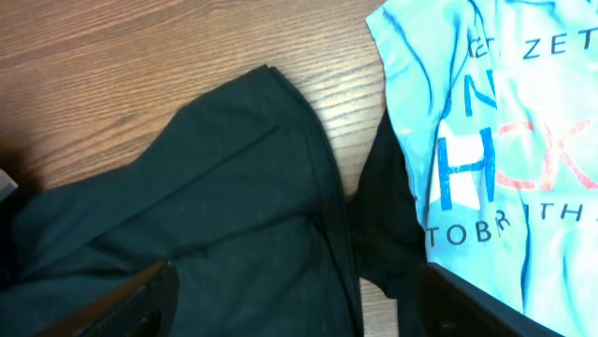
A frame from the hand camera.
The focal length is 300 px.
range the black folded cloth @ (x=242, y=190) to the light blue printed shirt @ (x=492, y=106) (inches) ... 9
